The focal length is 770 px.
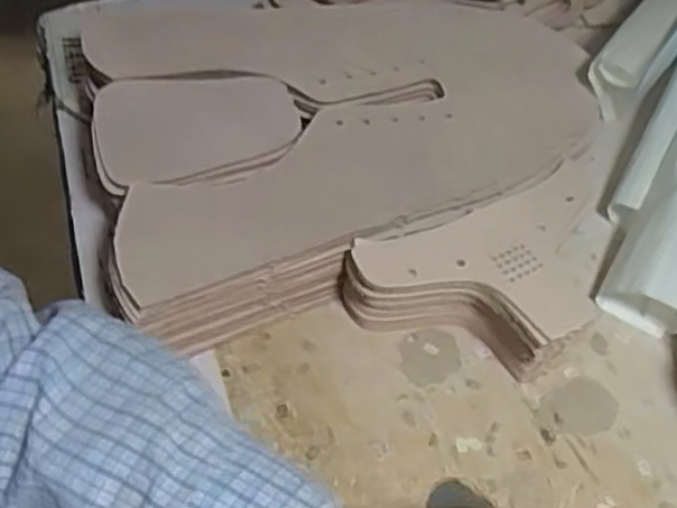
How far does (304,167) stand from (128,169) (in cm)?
8.8

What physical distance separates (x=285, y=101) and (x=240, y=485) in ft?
0.74

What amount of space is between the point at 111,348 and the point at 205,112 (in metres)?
0.16

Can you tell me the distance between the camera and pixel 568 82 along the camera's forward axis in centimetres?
44.9

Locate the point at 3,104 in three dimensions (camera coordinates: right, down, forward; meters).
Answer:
(-0.809, -0.359, 1.919)

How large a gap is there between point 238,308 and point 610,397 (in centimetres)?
19.1

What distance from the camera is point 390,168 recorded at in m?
0.40

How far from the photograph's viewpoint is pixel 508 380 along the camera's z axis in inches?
15.18

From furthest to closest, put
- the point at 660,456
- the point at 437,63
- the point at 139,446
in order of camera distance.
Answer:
the point at 437,63, the point at 660,456, the point at 139,446

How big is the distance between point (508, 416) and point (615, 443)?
0.05 metres

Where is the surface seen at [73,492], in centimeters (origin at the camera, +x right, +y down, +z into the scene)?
(-9.6, 8.7, 28.0)

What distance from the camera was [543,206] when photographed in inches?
15.36

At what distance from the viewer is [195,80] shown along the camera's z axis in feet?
1.43

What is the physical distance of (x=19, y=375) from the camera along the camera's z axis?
30.1 cm

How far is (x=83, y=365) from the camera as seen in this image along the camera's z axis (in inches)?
12.24

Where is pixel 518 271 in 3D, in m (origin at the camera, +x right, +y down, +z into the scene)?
(0.086, 0.009, 0.368)

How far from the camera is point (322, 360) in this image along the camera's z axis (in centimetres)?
38.7

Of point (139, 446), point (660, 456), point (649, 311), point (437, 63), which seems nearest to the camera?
point (139, 446)

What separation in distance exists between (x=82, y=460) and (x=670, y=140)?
0.36 m

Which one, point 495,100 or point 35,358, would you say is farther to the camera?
point 495,100

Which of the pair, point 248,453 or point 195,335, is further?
point 195,335

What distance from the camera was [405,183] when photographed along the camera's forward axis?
1.296 feet

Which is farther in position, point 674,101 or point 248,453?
point 674,101
